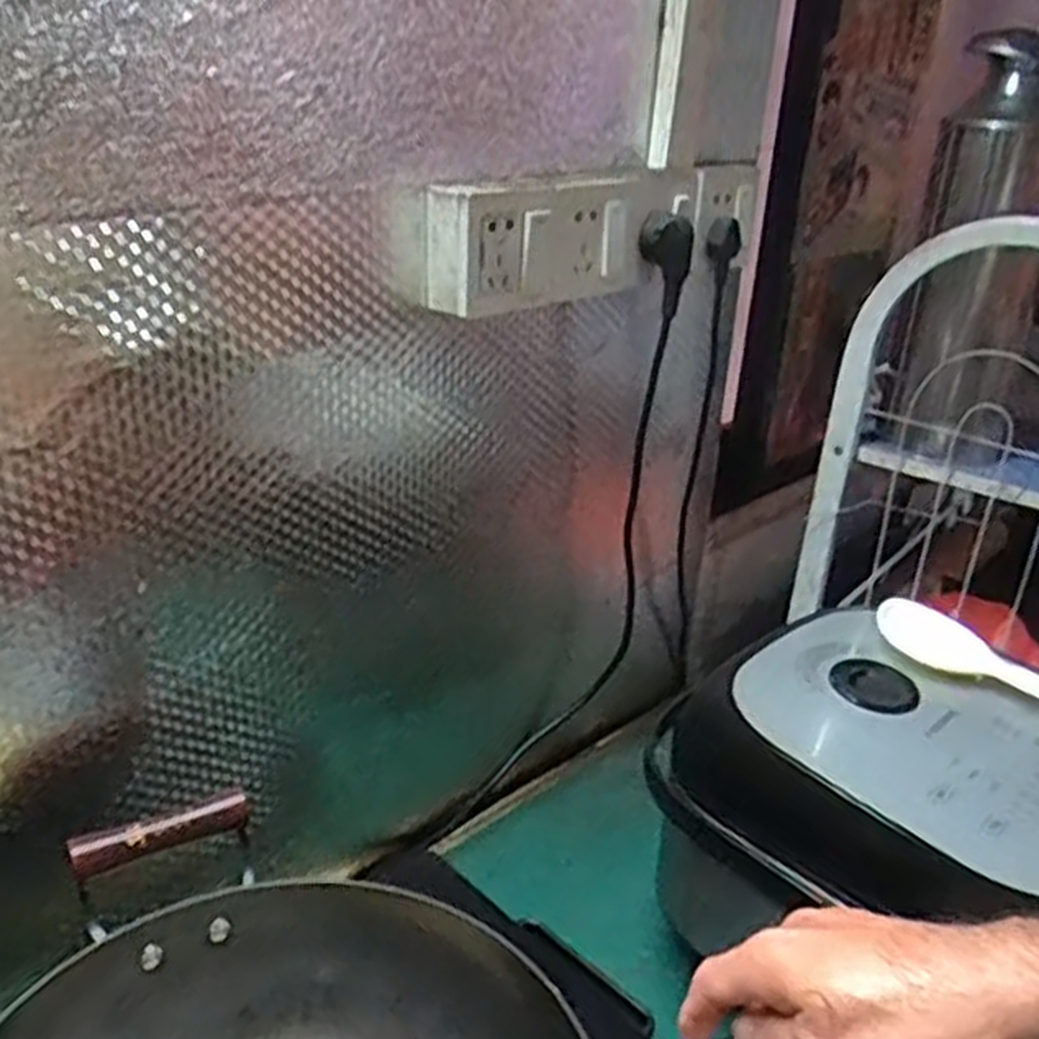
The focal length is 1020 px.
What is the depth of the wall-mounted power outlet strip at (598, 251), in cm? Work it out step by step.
Endpoints: (423, 255), (748, 230)
Real span ~ 26.2 cm
Span in the image = sqrt((748 - 423)**2 + (255 - 230)**2) = 326 px
Distance from the camera = focal length * real span / span in the image = 1020 * 26.2 / 326 = 82.0 cm
